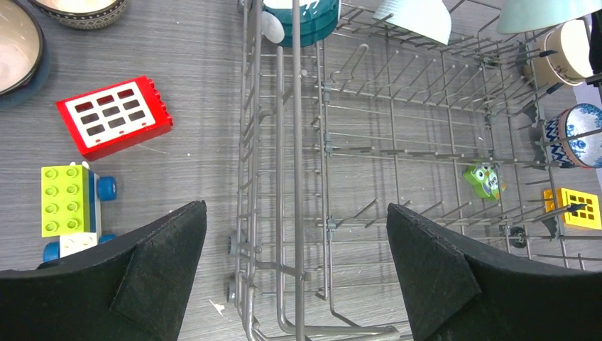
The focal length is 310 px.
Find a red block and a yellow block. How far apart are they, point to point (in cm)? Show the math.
Red block: pixel (116, 116), depth ≈ 33.6 cm
Yellow block: pixel (582, 219), depth ≈ 54.6 cm
Gap in the image plane ≈ 72.6 cm
Depth gap = 54.6 - 33.6 = 21.0 cm
Total distance = √(gap in the image plane² + depth gap²) = √(72.6² + 21.0²) = 75.6 cm
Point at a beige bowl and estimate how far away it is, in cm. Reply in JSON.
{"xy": [21, 42], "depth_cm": 32.7}
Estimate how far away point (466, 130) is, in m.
0.544
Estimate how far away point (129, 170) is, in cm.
35.9
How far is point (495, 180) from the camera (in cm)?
51.9
